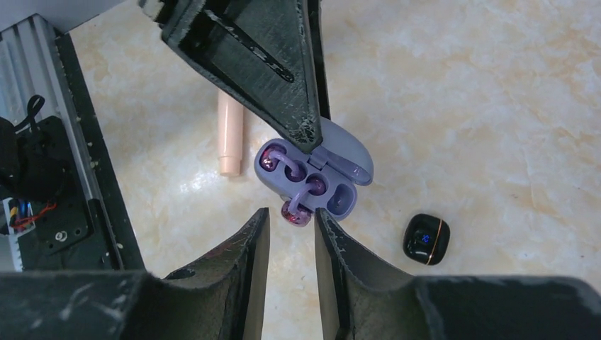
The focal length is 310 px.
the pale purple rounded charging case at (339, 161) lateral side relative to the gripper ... right
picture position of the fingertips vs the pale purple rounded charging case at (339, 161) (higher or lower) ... lower
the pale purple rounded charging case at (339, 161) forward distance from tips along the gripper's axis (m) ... 0.03
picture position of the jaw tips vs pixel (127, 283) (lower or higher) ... higher
